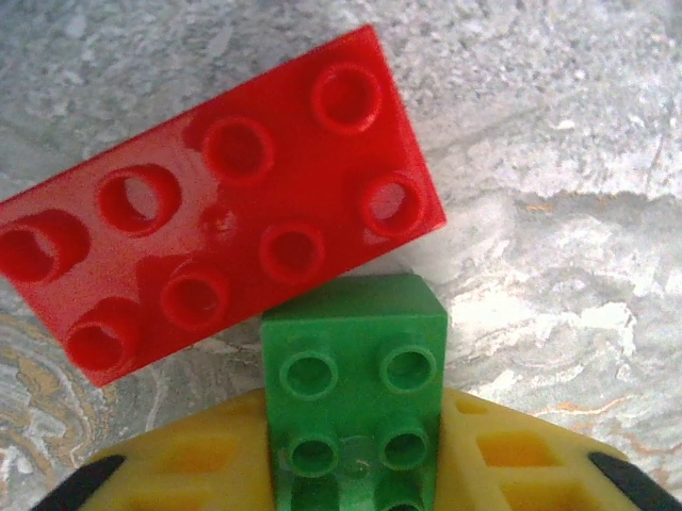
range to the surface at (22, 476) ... 9.3 cm.
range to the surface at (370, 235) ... 6.5 cm.
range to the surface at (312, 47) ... 7.3 cm.
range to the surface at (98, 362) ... 6.5 cm.
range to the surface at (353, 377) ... 7.3 cm.
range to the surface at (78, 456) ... 9.3 cm.
